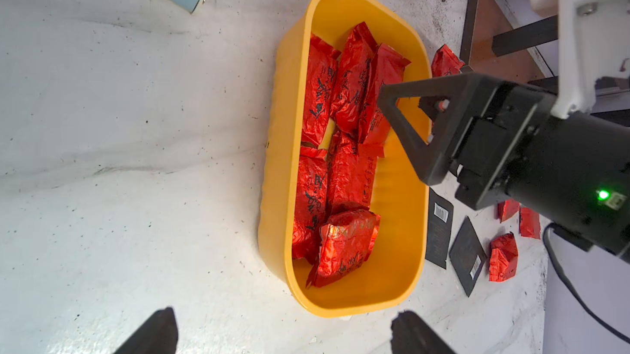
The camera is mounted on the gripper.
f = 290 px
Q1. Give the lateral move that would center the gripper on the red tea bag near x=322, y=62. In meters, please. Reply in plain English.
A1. With respect to the gripper tips, the lateral displacement of the red tea bag near x=322, y=62 is 0.032 m to the right.

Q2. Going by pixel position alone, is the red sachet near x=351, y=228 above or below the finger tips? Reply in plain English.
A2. In the picture, the red sachet near x=351, y=228 is above the finger tips.

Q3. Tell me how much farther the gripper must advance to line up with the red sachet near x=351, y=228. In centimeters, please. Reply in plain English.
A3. Projected onto the approach axis, the distance from the fingertips to the red sachet near x=351, y=228 comes to 14.2 cm.

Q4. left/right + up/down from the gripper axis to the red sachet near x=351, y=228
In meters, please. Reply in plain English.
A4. Aligning the claw with the red sachet near x=351, y=228 in the gripper's frame takes 0.056 m to the right and 0.076 m down.

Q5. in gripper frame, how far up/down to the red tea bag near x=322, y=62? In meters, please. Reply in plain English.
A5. The gripper's vertical error to the red tea bag near x=322, y=62, expressed in its own frame, is 0.044 m up.

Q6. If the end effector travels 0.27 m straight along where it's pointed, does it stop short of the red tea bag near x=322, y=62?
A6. Nope.

